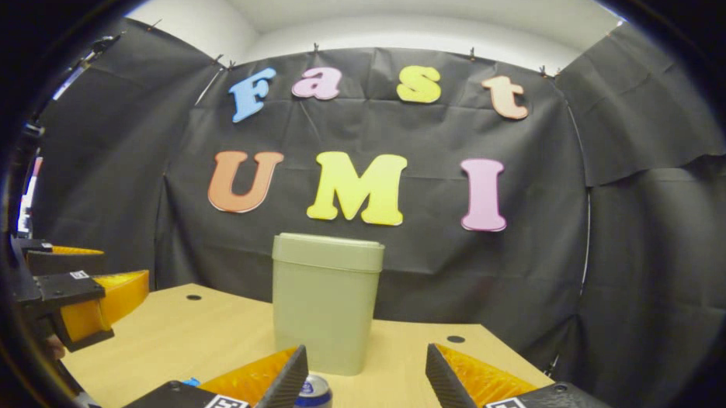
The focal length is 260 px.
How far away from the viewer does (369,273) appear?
39.6cm

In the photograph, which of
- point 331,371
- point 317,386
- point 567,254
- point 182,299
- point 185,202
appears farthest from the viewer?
point 185,202

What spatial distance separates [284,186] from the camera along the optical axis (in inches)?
36.65

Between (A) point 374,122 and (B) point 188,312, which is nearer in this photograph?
(B) point 188,312

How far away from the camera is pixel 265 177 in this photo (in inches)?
36.76

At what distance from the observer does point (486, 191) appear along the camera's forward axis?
2.667 feet

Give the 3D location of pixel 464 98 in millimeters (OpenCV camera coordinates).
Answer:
(423, -535, 921)

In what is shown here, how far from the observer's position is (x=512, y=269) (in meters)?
0.75

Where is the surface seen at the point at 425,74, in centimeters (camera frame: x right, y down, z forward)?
(27.0, -68.2, 96.2)

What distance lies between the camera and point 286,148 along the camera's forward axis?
972mm

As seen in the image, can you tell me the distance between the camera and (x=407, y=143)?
0.94 meters

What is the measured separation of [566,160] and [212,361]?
135.1 cm

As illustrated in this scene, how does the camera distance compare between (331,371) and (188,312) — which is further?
(188,312)

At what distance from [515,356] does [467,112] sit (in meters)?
1.00

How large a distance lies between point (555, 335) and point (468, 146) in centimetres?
94.2

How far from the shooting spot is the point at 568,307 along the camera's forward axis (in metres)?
0.64

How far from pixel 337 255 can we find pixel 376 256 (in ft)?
0.22

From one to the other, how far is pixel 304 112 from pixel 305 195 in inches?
16.74

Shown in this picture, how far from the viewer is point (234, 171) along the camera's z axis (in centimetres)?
92.6

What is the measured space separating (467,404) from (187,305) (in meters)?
0.84

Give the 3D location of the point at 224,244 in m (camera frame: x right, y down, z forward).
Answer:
(-0.543, 0.160, 0.854)

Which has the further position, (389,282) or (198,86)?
(198,86)

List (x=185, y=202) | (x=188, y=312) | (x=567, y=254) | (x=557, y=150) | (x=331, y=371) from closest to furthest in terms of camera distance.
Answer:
(x=331, y=371)
(x=188, y=312)
(x=567, y=254)
(x=557, y=150)
(x=185, y=202)
